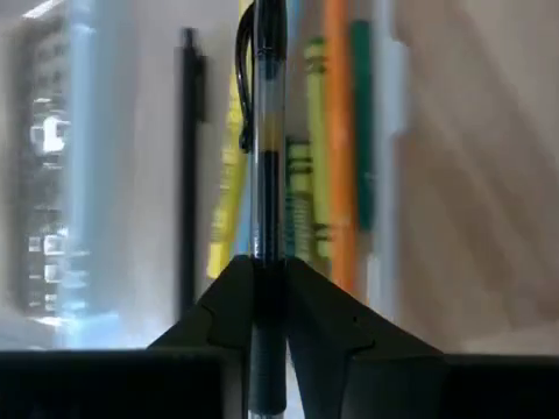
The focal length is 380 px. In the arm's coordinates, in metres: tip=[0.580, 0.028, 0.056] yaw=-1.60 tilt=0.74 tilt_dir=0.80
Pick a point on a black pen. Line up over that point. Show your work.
Black pen: at (189, 175)
Where the gripper would land: (320, 276)
Offset right in the image ≈ -0.057 m
Offset up in the image ≈ 0.043 m
Image right, in the arm's axes = (cos(yaw), sin(yaw)) = (cos(-1.60), sin(-1.60)) = (-0.029, -1.000)
Image up, in the arm's axes = (-sin(yaw), cos(yaw)) = (1.000, -0.029)
Move = offset right * image right + offset up * image up = -0.057 * (-0.029, -1.000) + 0.043 * (1.000, -0.029) = (0.045, 0.056) m
Goal = tip + move = (0.580, 0.028) + (0.045, 0.056) = (0.625, 0.084) m
Distance to move = sqrt(0.045^2 + 0.056^2) = 0.072 m
Lined up before the move (within 0.02 m)? 0.072 >= 0.02, so no
